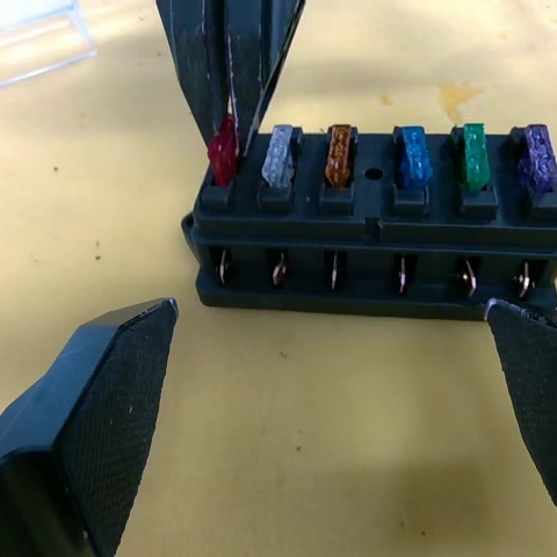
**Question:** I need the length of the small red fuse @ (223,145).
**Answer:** 14mm.

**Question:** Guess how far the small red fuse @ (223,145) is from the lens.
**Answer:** 110mm.

